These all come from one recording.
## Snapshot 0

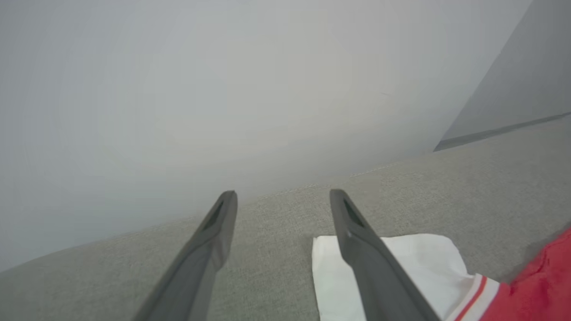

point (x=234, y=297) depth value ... 183 mm
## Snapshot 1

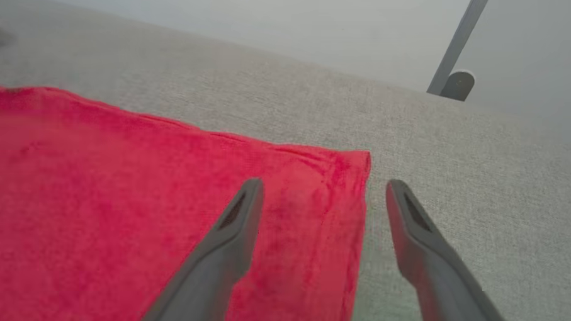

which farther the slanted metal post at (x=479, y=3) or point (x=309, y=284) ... The slanted metal post at (x=479, y=3)
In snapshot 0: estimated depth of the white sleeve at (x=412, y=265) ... 204 mm
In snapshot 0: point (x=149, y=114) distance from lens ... 306 mm
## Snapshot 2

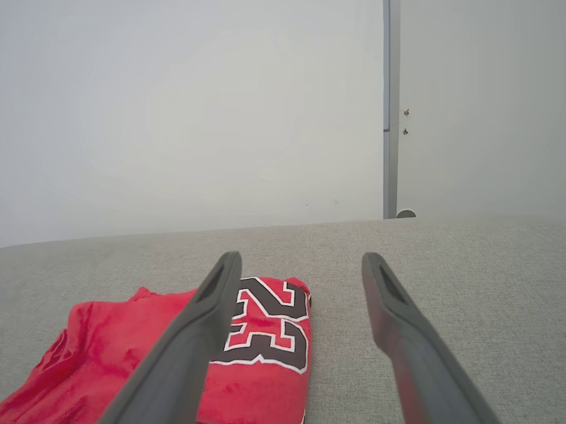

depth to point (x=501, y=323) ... 241 mm
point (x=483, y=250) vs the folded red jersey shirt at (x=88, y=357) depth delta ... 92 mm
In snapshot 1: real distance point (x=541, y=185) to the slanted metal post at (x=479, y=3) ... 285 mm
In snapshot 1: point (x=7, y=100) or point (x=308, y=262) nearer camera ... Point (x=308, y=262)
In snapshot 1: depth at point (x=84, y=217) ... 153 mm
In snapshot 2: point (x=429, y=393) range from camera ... 59 mm
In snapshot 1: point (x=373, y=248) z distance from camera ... 152 mm
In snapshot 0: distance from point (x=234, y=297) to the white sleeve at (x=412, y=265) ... 161 mm
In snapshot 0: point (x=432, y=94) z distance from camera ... 459 mm
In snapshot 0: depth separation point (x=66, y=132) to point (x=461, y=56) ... 131 mm
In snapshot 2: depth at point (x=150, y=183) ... 715 mm
